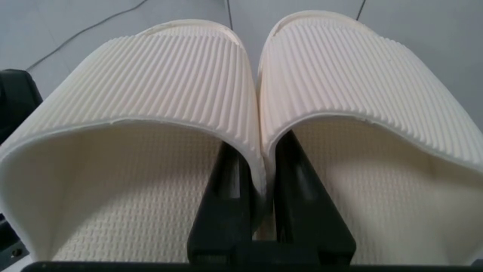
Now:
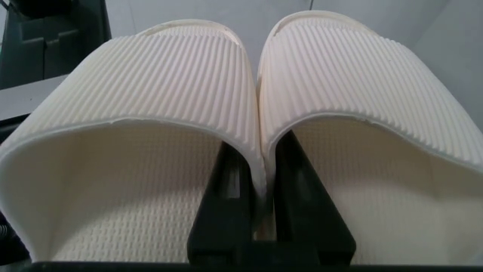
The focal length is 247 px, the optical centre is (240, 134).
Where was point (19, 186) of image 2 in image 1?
on the gripper
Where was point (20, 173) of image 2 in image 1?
on the gripper
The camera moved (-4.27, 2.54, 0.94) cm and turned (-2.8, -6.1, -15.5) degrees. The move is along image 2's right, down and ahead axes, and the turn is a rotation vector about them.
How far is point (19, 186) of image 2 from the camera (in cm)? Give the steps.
Match in image 1: it moves with the camera, so can't triangulate
Depth ≈ 9.7 cm
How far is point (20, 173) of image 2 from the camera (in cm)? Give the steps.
Match in image 1: it moves with the camera, so can't triangulate
Depth ≈ 9.5 cm
